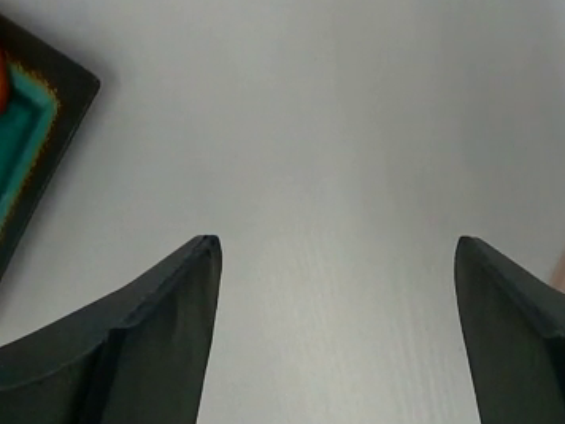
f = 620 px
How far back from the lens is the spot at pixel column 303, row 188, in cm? about 36.2 centimeters
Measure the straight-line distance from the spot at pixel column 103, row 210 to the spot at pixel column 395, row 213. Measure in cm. about 19.0 centimeters
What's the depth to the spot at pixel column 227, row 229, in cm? about 38.1 centimeters
